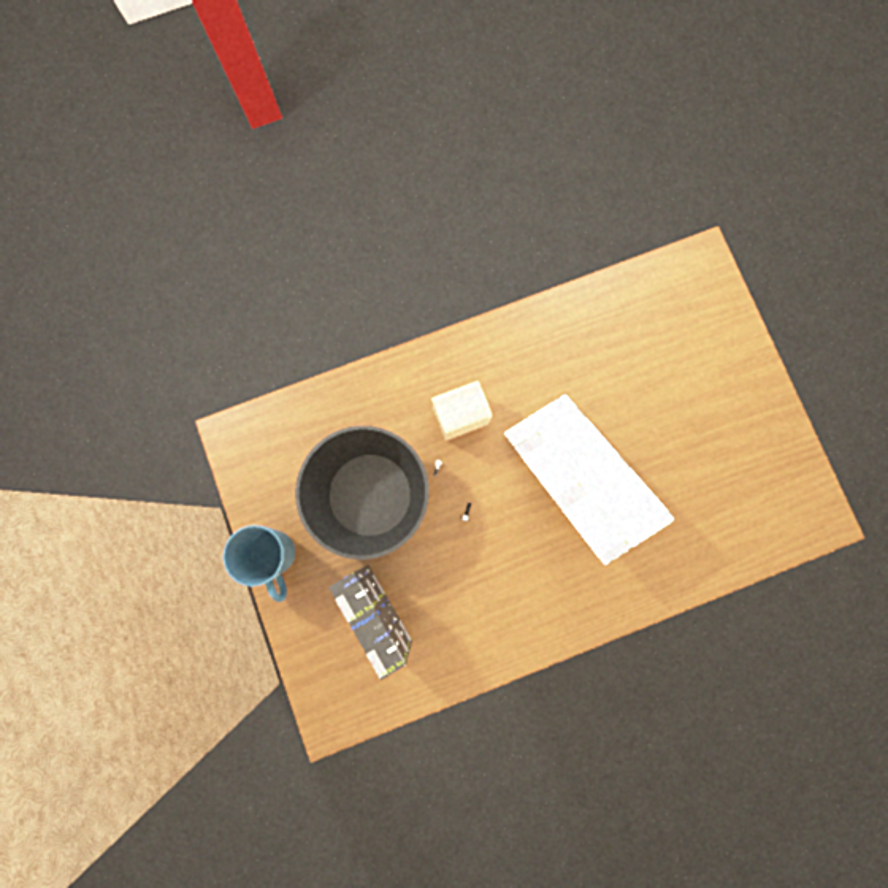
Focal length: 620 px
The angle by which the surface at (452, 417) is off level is 1°.
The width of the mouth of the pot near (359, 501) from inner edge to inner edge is 16.5 cm.
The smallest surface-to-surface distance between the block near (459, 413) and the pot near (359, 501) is 4.9 cm.
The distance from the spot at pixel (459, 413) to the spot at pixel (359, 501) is 19.9 cm.
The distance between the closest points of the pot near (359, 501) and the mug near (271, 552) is 3.4 cm.
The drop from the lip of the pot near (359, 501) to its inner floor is 8.8 cm.
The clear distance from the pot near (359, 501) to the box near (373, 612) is 1.2 cm.
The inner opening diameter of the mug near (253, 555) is 7.3 cm.
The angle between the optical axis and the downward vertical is 8°.
